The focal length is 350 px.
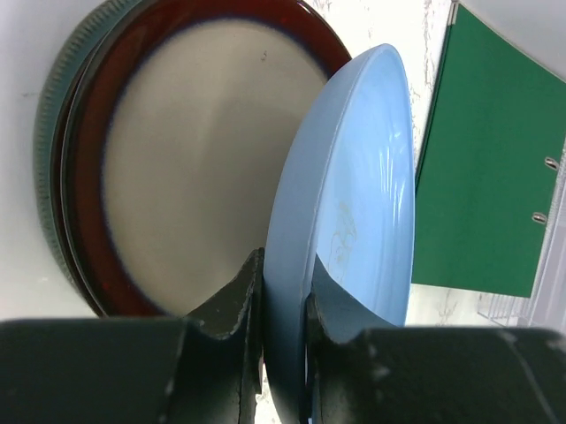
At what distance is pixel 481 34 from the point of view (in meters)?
0.396

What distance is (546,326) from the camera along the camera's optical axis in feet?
2.584

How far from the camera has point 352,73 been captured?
0.435 feet

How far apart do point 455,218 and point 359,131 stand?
27.0 centimetres

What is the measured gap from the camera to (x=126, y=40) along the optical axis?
0.130m

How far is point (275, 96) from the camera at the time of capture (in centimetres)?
19.2

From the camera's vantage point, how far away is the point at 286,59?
0.192 m

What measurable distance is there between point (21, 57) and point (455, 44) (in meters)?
0.396

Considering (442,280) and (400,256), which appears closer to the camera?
(400,256)

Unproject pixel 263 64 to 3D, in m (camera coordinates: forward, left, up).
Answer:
(0.183, 0.013, 0.079)

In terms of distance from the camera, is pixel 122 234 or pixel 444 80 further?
pixel 444 80

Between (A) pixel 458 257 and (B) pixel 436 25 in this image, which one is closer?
(B) pixel 436 25

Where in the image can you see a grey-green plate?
(49, 132)

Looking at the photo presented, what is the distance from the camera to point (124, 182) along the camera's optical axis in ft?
0.465

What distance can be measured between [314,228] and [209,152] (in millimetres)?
89

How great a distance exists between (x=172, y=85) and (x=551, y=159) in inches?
21.48

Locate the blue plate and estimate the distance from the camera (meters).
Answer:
[354,222], 0.222 meters

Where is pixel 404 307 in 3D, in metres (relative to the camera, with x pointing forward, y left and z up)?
(0.255, -0.086, -0.070)

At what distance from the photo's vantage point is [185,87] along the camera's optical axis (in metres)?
0.156
